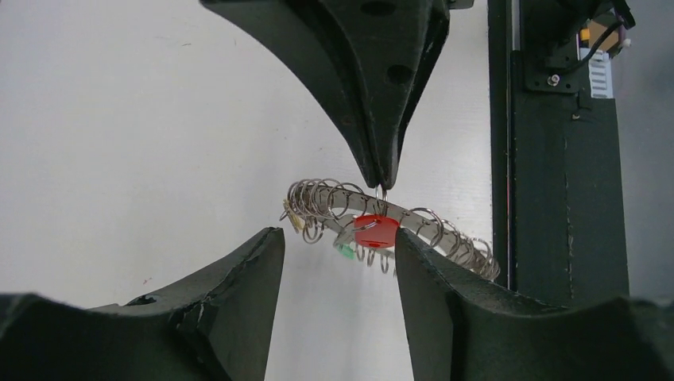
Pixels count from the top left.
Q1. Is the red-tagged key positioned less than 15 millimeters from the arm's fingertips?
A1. No.

